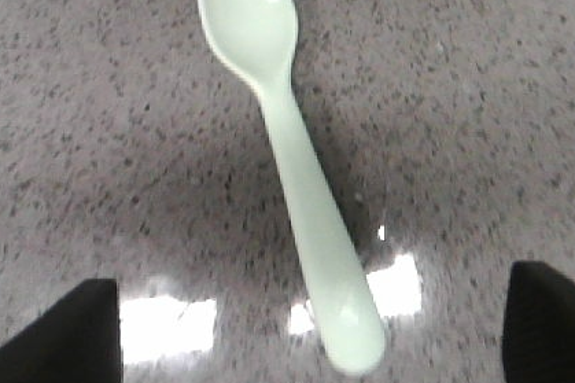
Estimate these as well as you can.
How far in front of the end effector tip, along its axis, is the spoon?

5.3 in

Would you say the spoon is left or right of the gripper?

left

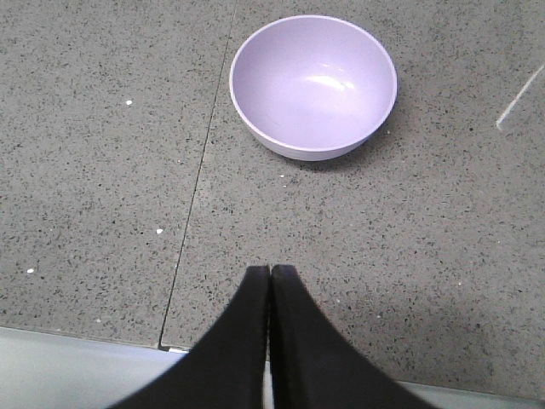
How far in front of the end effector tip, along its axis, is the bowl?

11.6 in

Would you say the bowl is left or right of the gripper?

right

